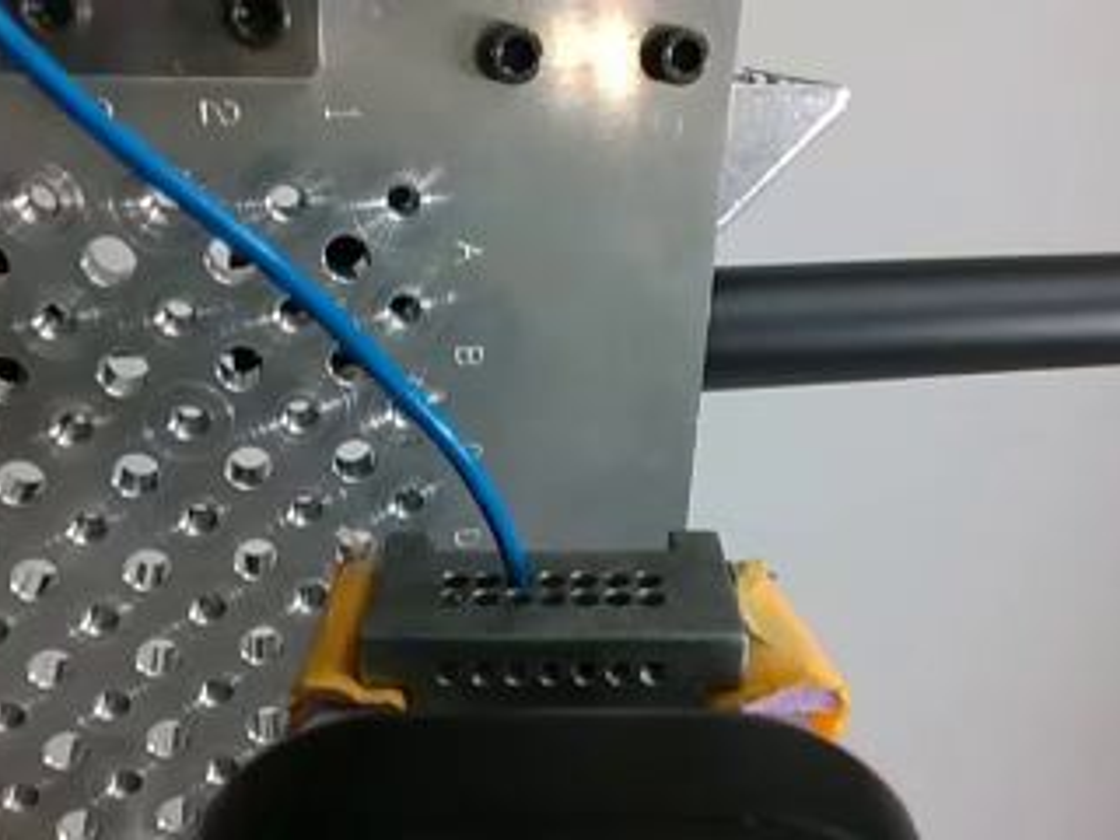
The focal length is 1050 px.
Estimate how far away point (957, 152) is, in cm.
26.9
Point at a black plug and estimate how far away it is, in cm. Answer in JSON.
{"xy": [558, 607], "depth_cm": 11.3}
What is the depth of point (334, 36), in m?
0.175
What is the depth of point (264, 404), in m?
0.196
